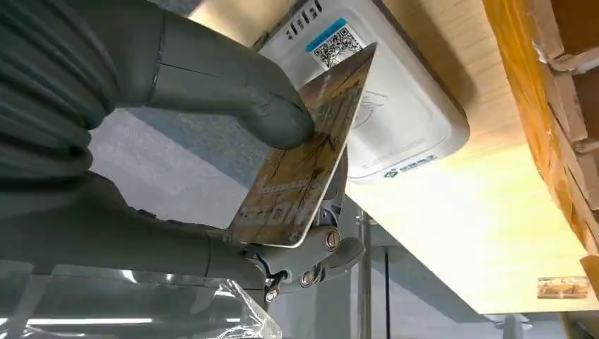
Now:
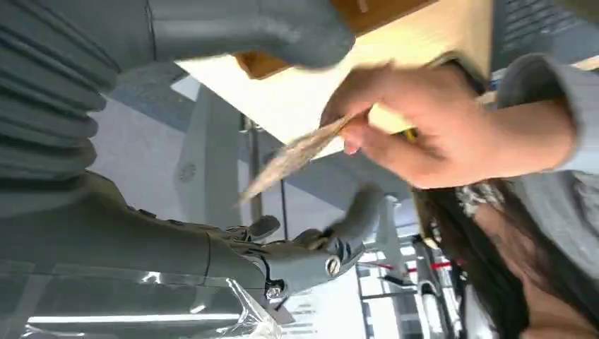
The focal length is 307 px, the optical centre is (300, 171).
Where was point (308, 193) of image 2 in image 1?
[412, 292]
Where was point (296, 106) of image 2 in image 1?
[504, 266]
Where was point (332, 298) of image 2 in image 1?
out of view
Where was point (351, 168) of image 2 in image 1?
hidden
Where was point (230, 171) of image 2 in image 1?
[344, 274]
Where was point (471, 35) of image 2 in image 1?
out of view
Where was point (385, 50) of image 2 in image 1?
out of view
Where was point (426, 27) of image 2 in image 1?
out of view
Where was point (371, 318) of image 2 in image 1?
out of view
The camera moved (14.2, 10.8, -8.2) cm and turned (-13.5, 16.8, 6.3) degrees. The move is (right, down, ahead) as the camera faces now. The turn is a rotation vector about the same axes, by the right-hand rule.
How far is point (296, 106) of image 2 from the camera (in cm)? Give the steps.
In image 1: (504, 266)
Lens distortion: small
Without the rotation = (504, 266) rotated by (13.5, -16.8, -6.3) degrees = (392, 169)
Disparity in x = 392 - 296 = 96 px
Pixels from centre = 392 - 300 = 92 px
Depth = (focal length * move right - pixels from centre * move ahead) / disparity = (307 * 14.2 - 92 * (-8.2)) / 96 = (4359.4 - (-754.4)) / 96 = 5113.8 / 96 = 53.3 cm
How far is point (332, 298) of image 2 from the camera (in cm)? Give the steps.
In image 1: out of view, so can't triangulate
Depth by eye: about 474.7 cm
